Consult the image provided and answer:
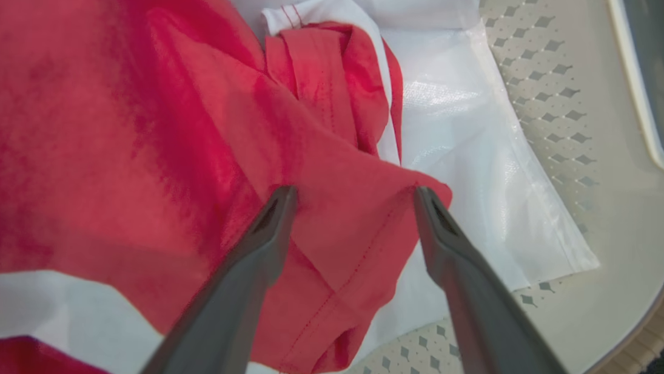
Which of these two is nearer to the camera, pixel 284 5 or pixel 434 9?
pixel 284 5

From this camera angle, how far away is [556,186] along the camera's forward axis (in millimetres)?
169

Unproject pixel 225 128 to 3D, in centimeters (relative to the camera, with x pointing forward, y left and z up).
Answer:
(10.7, 3.8, 2.1)

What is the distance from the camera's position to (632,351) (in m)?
0.116

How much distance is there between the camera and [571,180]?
0.160m

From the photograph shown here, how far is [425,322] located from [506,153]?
0.384 feet

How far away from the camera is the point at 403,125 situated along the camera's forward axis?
185 mm

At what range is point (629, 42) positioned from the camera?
109 millimetres

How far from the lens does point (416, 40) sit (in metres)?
0.177

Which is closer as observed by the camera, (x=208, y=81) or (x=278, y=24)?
(x=208, y=81)

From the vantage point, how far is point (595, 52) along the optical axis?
0.123 meters

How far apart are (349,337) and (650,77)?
7.20 inches

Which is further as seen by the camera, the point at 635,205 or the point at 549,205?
the point at 549,205

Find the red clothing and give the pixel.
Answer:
[201,152]

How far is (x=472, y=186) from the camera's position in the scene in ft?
0.586

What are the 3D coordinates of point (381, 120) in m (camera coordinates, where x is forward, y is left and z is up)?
(0.147, -0.025, 0.034)

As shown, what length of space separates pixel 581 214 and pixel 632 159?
42mm

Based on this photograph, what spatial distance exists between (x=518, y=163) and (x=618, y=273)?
0.075 m
